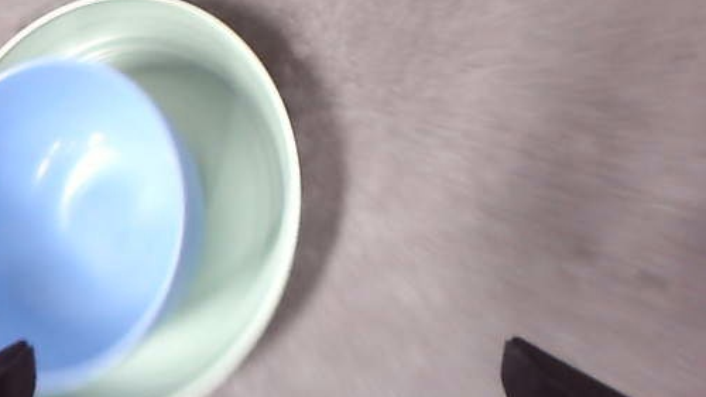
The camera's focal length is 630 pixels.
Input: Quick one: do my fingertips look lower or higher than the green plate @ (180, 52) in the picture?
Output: The fingertips are lower in the picture.
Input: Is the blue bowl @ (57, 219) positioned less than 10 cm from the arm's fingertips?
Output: no
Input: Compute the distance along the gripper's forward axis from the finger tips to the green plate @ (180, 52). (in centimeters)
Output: Roughly 21.0 cm.
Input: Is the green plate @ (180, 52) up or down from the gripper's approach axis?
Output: Move up.
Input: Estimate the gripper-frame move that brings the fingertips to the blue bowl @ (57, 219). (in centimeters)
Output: Go 10.4 cm to the left, 4.6 cm down and 18.4 cm forward.
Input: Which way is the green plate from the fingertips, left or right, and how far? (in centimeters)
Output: About 4.3 cm to the left.
